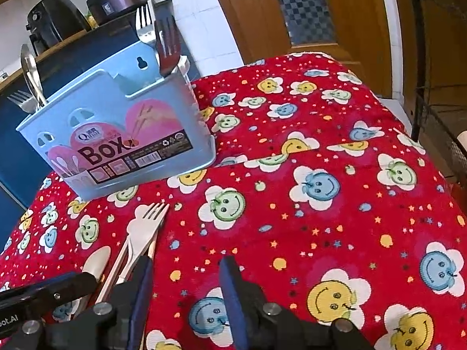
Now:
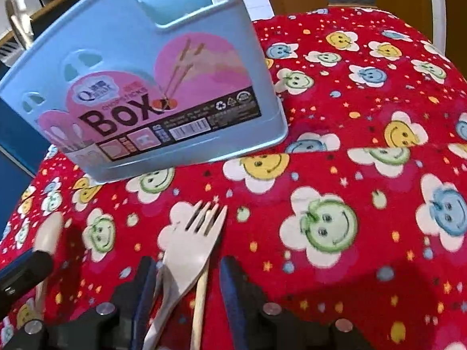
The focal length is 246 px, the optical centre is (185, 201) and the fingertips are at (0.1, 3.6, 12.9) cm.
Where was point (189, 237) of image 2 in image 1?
[144, 222]
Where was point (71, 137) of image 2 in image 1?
[70, 165]
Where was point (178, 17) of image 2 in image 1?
[138, 89]
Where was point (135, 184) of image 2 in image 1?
[113, 197]
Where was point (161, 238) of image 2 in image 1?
[128, 227]
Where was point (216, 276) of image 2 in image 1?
[160, 244]
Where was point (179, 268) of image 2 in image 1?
[137, 242]
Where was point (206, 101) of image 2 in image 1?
[156, 140]
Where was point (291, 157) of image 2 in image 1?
[207, 170]
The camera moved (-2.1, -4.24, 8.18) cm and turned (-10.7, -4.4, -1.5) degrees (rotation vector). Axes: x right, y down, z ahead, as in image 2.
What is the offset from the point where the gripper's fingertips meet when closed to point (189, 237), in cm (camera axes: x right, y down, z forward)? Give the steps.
Same point in image 1: (144, 222)
Lens distortion: small
Corrected for the turn = (144, 222) rotated by (10.7, 4.4, 1.5) degrees = (163, 175)
Shift in y = 175 - 237 = -62 px
Pixels from centre = 175 - 201 = -26 px
Depth = (focal length * move down - pixels from centre * move ahead) / shift = (246 * (-4.24) - (-26) * 8.18) / (-62) = (-1043.04 - (-212.68)) / (-62) = -830.36 / (-62) = 13.4 cm
Right of the camera = (x - centre x) * depth / focal length = (189 - 185) * 13.4 / 246 = 0.2 cm
Down from the camera = (y - centre y) * depth / focal length = (237 - 201) * 13.4 / 246 = 2.0 cm
Offset = (right, down, depth) - fingertips = (0.2, 2.0, 13.4) - (0.1, 3.6, 12.9) = (0.1, -1.6, 0.5) cm
Between the fingers? maybe
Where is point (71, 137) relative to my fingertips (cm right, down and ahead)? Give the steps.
Same point in image 1: (70, 165)
Lens distortion: too large to triangulate
Depth by eye ≈ 17.3 cm
Right of the camera ≈ -8.9 cm
Down from the camera ≈ -5.0 cm
Offset = (right, down, depth) - fingertips = (-8.9, -5.0, 17.3) - (0.1, 3.6, 12.9) = (-9.0, -8.6, 4.4) cm
Between the fingers? no
